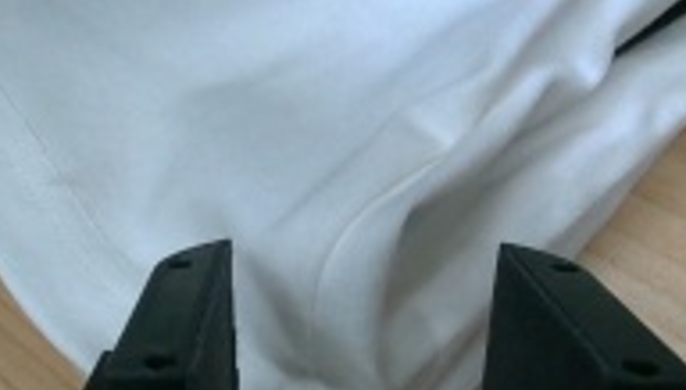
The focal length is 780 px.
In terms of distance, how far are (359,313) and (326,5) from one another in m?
0.097

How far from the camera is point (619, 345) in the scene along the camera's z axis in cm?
7.5

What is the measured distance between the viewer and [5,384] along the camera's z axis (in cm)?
13.9

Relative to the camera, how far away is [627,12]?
0.143m

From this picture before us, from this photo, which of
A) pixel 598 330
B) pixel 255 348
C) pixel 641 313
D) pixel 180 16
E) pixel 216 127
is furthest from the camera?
pixel 180 16

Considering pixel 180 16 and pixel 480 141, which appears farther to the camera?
pixel 180 16

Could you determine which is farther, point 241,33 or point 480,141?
point 241,33

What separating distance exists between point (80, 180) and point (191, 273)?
0.081 meters

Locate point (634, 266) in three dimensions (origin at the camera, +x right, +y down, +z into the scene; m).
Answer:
(0.052, 0.013, 0.141)

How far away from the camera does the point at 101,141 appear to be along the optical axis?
0.165 m

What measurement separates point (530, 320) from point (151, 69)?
0.117m

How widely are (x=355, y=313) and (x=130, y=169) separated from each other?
3.03 inches

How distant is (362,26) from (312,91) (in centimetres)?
2.0

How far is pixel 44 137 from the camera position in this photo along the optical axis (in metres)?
0.167

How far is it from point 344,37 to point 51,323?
0.283 ft

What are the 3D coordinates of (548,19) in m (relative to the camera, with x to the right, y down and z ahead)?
(0.035, -0.030, 0.140)

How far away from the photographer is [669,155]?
6.14 inches

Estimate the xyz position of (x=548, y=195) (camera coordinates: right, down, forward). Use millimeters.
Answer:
(34, 0, 133)

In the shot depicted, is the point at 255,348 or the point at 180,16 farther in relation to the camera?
the point at 180,16

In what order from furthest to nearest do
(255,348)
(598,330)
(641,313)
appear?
(641,313) → (255,348) → (598,330)

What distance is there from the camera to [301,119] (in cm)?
15.9

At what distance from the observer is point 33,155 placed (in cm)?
16.4

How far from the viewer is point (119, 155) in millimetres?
162
